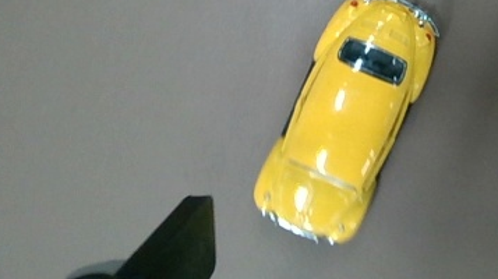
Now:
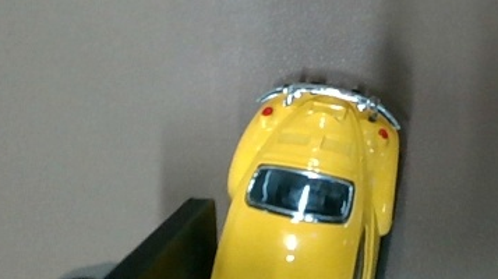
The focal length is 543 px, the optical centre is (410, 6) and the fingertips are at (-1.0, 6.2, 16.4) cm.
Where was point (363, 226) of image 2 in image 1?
[406, 93]
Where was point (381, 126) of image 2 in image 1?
[427, 31]
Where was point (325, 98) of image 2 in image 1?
[393, 4]
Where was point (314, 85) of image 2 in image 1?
out of view
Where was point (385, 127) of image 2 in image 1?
[430, 32]
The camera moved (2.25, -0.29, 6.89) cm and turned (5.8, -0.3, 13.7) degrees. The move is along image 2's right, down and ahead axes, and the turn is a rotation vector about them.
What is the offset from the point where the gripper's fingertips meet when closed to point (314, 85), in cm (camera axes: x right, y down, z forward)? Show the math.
In image 1: out of view, so can't triangulate
Estimated depth ≈ 15.3 cm
Right of the camera = (x - centre x) × depth / focal length = (314 - 410) × 15.3 / 543 = -2.7 cm
Down from the camera = (y - centre y) × depth / focal length = (85 - 6) × 15.3 / 543 = 2.2 cm
Offset = (right, down, depth) - fingertips = (-2.7, 2.2, 15.3) - (-1.0, 6.2, 16.4) = (-1.7, -4.0, -1.1) cm
Between the fingers? no
